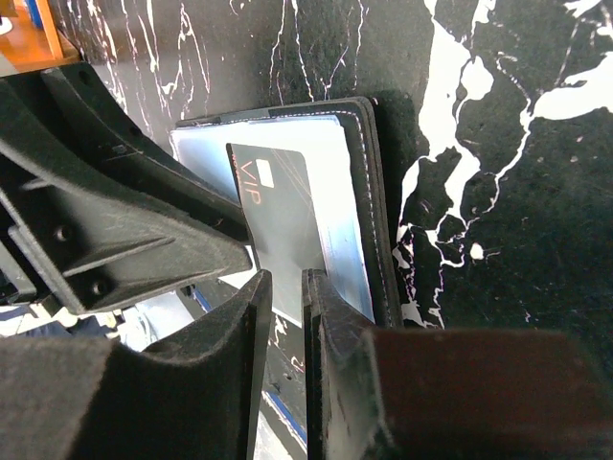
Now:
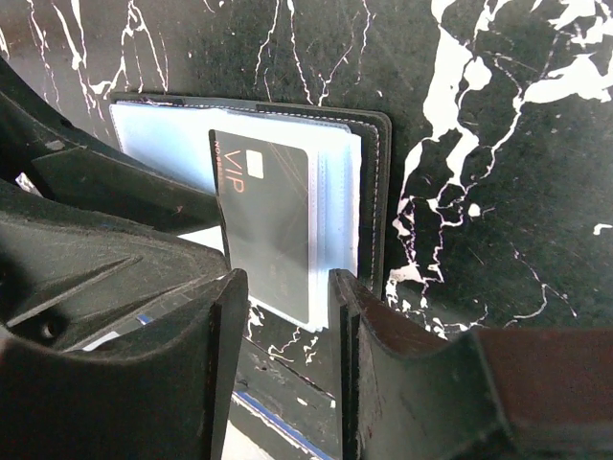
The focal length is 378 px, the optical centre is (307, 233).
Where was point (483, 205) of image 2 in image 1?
[486, 247]
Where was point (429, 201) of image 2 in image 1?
[428, 233]
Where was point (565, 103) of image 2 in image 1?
[589, 122]
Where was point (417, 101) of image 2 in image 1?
[412, 111]
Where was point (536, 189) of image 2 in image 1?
[551, 236]
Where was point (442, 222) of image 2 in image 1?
[442, 260]
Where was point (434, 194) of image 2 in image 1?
[433, 224]
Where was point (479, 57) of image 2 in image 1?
[478, 58]
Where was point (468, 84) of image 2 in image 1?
[467, 92]
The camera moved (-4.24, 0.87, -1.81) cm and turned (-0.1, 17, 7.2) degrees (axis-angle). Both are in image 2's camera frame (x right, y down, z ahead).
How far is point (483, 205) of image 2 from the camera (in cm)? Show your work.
Match in image 1: (486, 247)
Lens distortion: small
Without the rotation = (486, 247) rotated by (0.1, -17, -7.2) degrees = (363, 231)
Shift in x = 363 - 483 = -120 px
Pixels from centre = 363 - 307 = 56 px
Depth = (focal length * move right - pixels from centre * move ahead) / shift = (378 * (-4.24) - 56 * (-1.81)) / (-120) = (-1602.72 - (-101.36)) / (-120) = -1501.36 / (-120) = 12.5 cm
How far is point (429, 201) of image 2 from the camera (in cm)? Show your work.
Match in image 1: (428, 233)
Lens distortion: small
Without the rotation = (428, 233) rotated by (0.1, -17, -7.2) degrees = (311, 225)
Shift in x = 311 - 429 = -118 px
Pixels from centre = 311 - 307 = 4 px
Depth = (focal length * move right - pixels from centre * move ahead) / shift = (378 * (-4.24) - 4 * (-1.81)) / (-118) = (-1602.72 - (-7.24)) / (-118) = -1595.48 / (-118) = 13.5 cm
